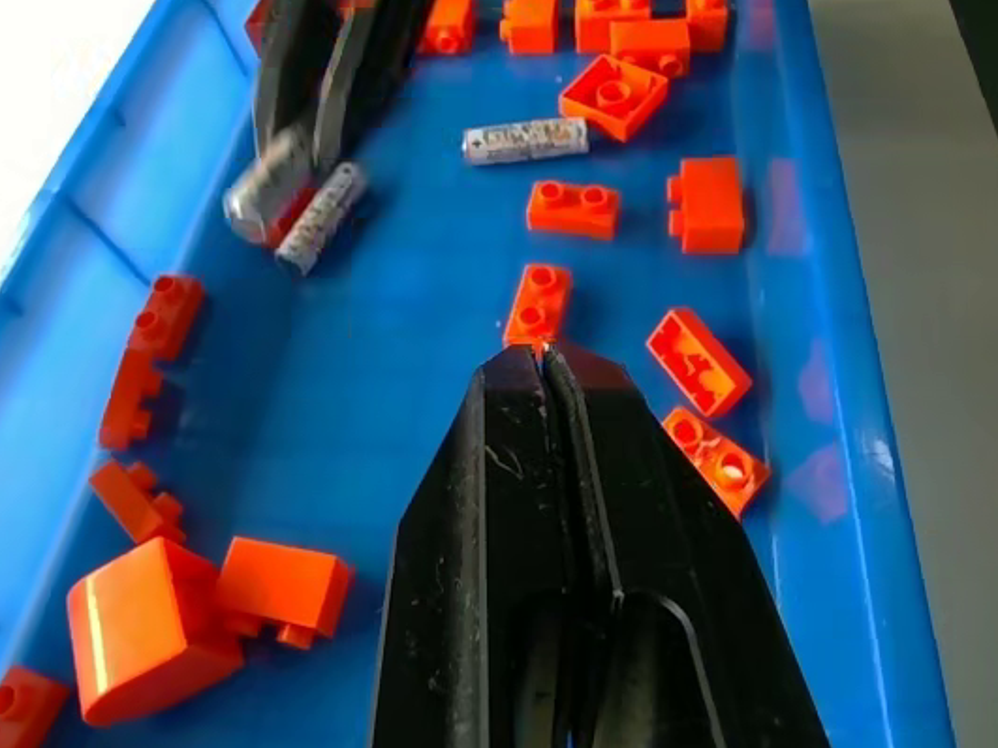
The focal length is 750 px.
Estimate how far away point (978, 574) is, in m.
0.181
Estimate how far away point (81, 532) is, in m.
0.227
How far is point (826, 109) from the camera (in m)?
0.200
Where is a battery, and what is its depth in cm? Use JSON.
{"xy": [532, 140], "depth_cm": 27.1}
